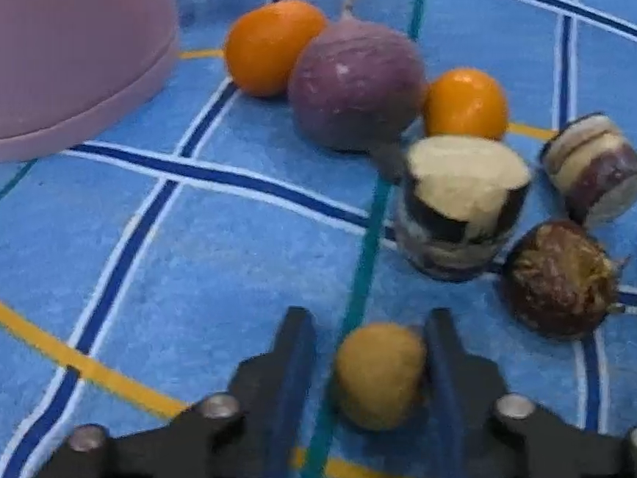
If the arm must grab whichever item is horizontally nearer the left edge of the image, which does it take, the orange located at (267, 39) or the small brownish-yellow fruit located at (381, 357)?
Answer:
The orange.
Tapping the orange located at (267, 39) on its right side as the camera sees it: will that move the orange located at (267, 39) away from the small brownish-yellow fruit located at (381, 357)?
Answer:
Yes.
